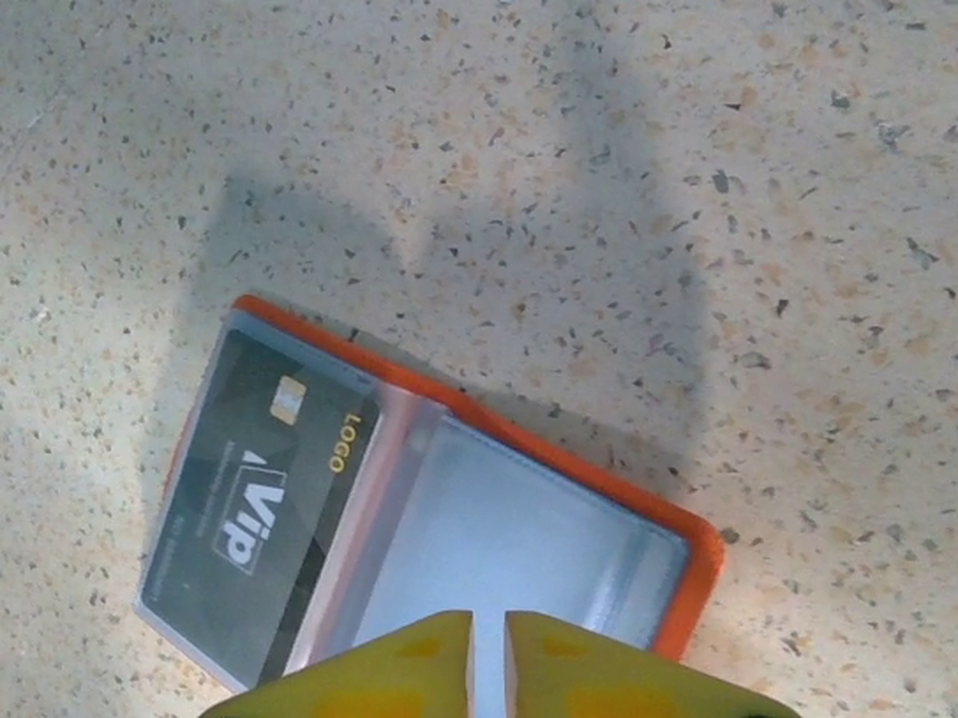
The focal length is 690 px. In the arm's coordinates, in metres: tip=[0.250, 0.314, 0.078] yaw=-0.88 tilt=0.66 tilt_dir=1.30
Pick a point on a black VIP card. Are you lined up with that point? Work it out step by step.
Black VIP card: pixel (270, 463)
Where the gripper would land if it went straight down: (593, 573)
Error right in the picture ≈ -0.085 m
Error up in the picture ≈ 0.022 m
Picture right, in the arm's axes = (cos(yaw), sin(yaw)) = (cos(-0.88), sin(-0.88)) = (0.637, -0.771)
Picture up, in the arm's axes = (-sin(yaw), cos(yaw)) = (0.771, 0.637)
Move = error right × picture right + error up × picture up = -0.085 × (0.637, -0.771) + 0.022 × (0.771, 0.637) = (-0.037, 0.080) m
Goal = tip + move = (0.250, 0.314) + (-0.037, 0.080) = (0.213, 0.394) m
Distance to move = √((-0.037)² + 0.080²) = 0.088 m
Lined up (within 0.02 m)? 0.088 ≥ 0.02, so no
